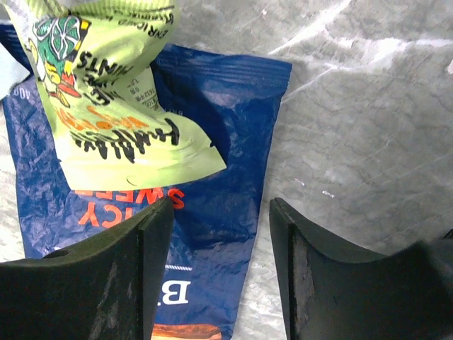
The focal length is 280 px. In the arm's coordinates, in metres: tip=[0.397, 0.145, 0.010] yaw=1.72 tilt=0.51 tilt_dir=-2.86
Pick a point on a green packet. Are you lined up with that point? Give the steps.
Green packet: pixel (90, 49)
Spot straight below the gripper: (226, 199)
Gap right in the image ≈ -0.041 m
Gap up in the image ≈ 0.072 m
Image right, in the arm's axes = (cos(yaw), sin(yaw)) = (cos(1.72), sin(1.72)) = (-0.149, 0.989)
Image up, in the arm's axes = (-sin(yaw), cos(yaw)) = (-0.989, -0.149)
Move = gap right · image right + gap up · image up = -0.041 · (-0.149, 0.989) + 0.072 · (-0.989, -0.149) = (-0.065, -0.051) m
Goal = tip + move = (0.397, 0.145) + (-0.065, -0.051) = (0.332, 0.094) m
Length of the move = √((-0.065)² + (-0.051)²) = 0.083 m
Lined up (within 0.02 m)? 0.083 ≥ 0.02, so no
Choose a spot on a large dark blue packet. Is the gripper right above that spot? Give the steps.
Large dark blue packet: pixel (231, 93)
Spot straight below the gripper: (226, 199)
Gap right in the image ≈ 0.003 m
Gap up in the image ≈ 0.055 m
Image right, in the arm's axes = (cos(yaw), sin(yaw)) = (cos(1.72), sin(1.72)) = (-0.149, 0.989)
Image up, in the arm's axes = (-sin(yaw), cos(yaw)) = (-0.989, -0.149)
Move = gap right · image right + gap up · image up = 0.003 · (-0.149, 0.989) + 0.055 · (-0.989, -0.149) = (-0.055, -0.005) m
Goal = tip + move = (0.397, 0.145) + (-0.055, -0.005) = (0.342, 0.140) m
Length of the move = √((-0.055)² + (-0.005)²) = 0.055 m
Lined up (within 0.02 m)? 0.055 ≥ 0.02, so no
